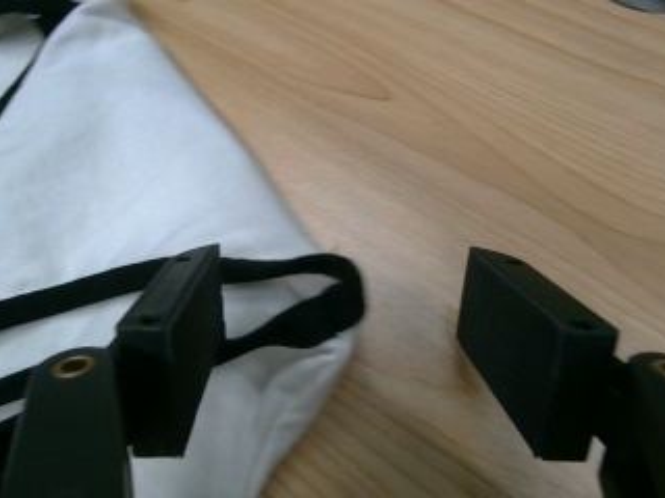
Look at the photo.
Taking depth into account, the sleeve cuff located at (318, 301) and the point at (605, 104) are 10.7 centimeters apart.
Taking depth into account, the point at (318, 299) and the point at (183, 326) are 5.0 centimeters apart.
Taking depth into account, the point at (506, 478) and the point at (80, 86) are 16.2 centimeters apart.
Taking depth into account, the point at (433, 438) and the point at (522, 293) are 4.6 centimeters apart.
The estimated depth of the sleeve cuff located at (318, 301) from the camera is 11.4 centimeters.
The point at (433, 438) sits 10.3 centimeters from the camera.
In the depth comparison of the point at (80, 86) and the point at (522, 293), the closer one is the point at (522, 293).
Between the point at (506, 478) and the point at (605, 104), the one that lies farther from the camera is the point at (605, 104).
